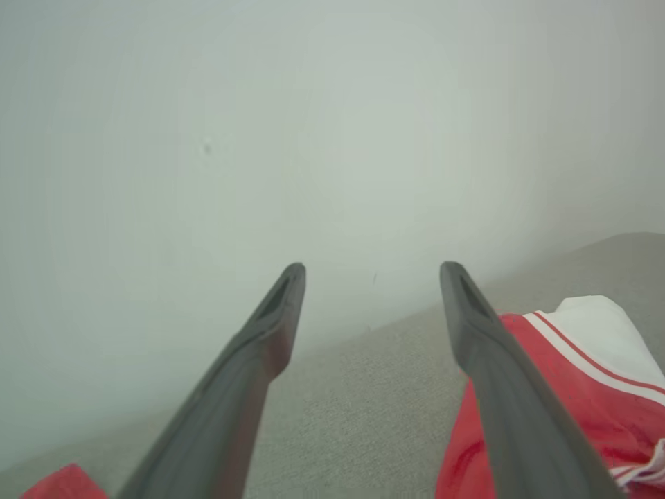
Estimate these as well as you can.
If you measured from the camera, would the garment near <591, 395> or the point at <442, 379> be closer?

The garment near <591, 395> is the nearer one.

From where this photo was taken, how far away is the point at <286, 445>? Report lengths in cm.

Around 27.4 centimetres.

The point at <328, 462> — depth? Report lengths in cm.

Roughly 25.0 centimetres from the viewpoint.

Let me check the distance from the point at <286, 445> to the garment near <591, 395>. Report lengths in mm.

Straight line: 227 millimetres.

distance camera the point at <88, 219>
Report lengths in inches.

Close to 15.9 inches.

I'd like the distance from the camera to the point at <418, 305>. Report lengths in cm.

Close to 57.5 centimetres.

